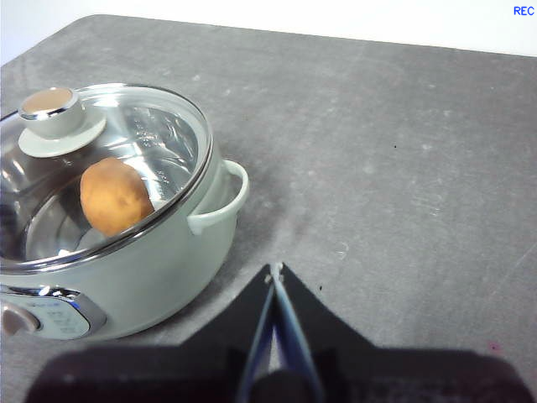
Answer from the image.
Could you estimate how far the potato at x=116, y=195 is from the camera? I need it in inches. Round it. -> 14 inches.
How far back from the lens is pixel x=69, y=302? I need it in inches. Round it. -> 11 inches.
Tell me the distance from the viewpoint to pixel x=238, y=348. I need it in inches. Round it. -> 3 inches.
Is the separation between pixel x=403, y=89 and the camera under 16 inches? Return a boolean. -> False
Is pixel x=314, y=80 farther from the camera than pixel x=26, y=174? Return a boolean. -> True
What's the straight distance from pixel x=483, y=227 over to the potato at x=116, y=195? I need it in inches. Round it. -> 15 inches.
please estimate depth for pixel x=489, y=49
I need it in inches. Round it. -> 25 inches.
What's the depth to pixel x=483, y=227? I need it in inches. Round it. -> 16 inches.
